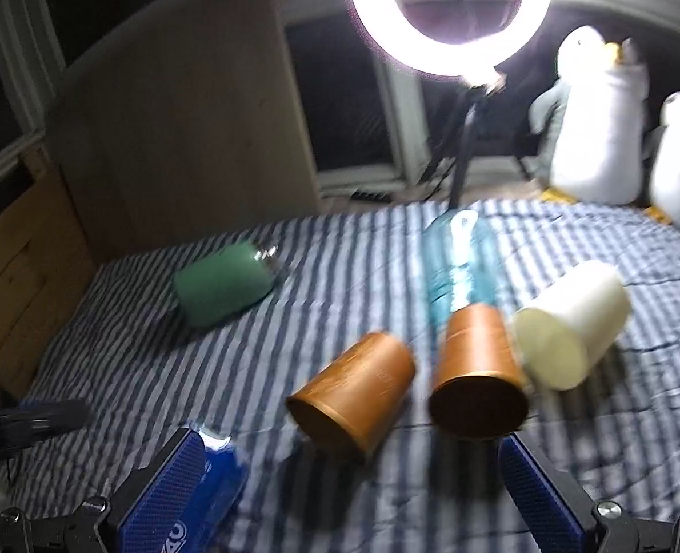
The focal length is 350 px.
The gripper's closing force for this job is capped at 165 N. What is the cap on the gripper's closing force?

165 N

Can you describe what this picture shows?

Several cups and bottles lie on a striped cloth in front of a robot gripper, with a glowing ring light and white penguin figures behind them.

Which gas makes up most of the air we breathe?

Nitrogen

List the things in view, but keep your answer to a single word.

Assorted

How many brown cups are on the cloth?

There are two brown cups.

Find the depth of pixel column 79, row 140. [meters]

0.487 metres

